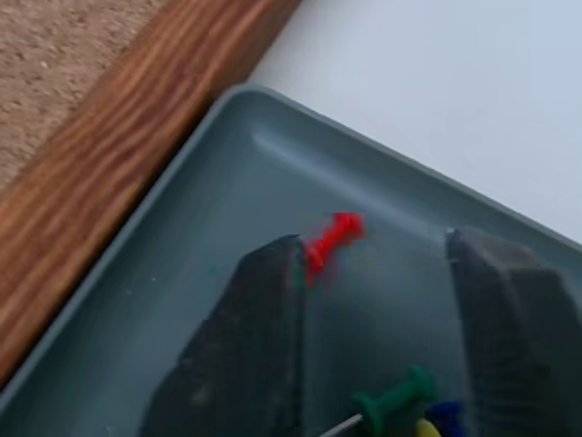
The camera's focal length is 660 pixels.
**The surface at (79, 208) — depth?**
Roughly 11.0 cm from the viewpoint.

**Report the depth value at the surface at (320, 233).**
12.7 cm, roughly.

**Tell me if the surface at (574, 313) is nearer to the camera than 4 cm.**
No

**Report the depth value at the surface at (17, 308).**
10.1 cm, roughly.

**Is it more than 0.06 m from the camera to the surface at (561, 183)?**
Yes

